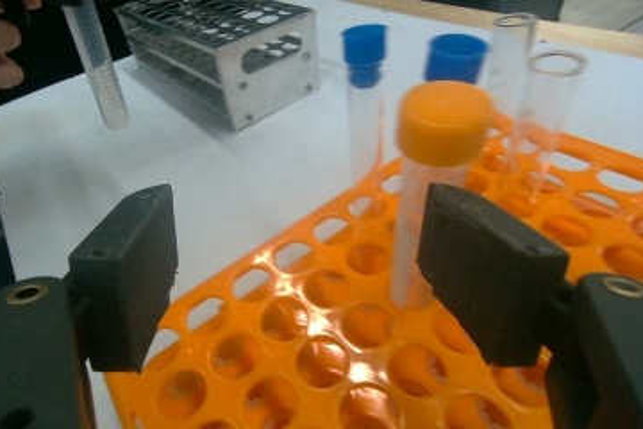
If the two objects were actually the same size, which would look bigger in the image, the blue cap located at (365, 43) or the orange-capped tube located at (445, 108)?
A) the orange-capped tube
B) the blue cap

A

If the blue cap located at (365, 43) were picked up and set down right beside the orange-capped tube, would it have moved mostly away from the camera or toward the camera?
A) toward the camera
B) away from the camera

A

